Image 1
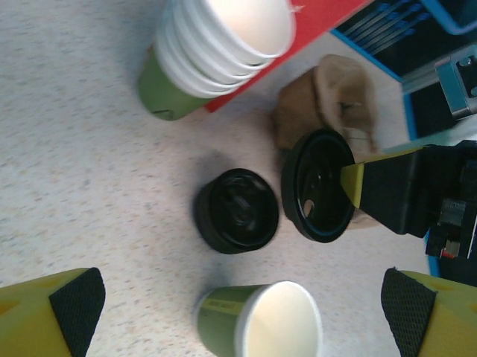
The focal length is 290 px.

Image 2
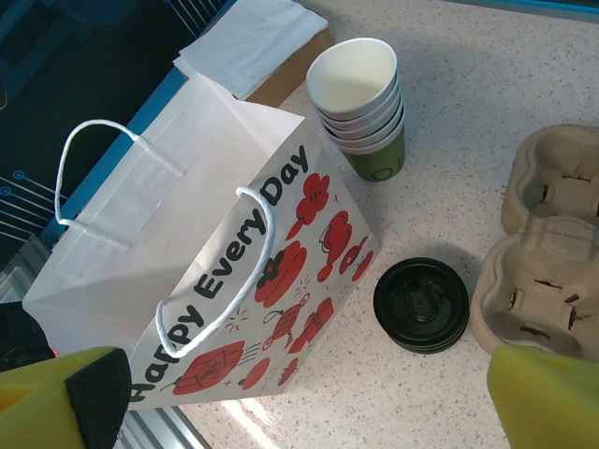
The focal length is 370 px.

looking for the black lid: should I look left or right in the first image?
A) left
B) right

B

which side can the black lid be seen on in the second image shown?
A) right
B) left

A

